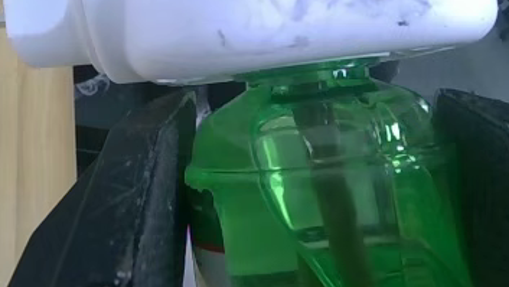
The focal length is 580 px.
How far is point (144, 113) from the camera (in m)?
0.081
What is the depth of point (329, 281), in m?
0.075
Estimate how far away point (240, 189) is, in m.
0.075
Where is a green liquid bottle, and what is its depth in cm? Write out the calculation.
Location: (328, 240)
Endpoints: (194, 235), (453, 196)
Apparent span = sqrt((453 - 194)^2 + (235 - 196)^2) = 262 px
Real span ≈ 3.7 cm
Depth = focal length * real span / apparent span = 580 * 3.7 / 262 = 8.2 cm
